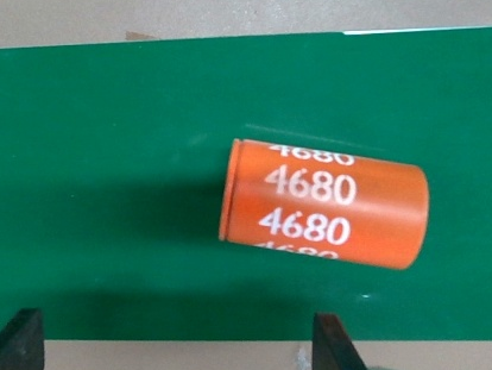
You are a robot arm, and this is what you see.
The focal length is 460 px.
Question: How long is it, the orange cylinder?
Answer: Roughly 79 mm.

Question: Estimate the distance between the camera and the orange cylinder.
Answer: Roughly 176 mm.

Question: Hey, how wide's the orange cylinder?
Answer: Roughly 41 mm.

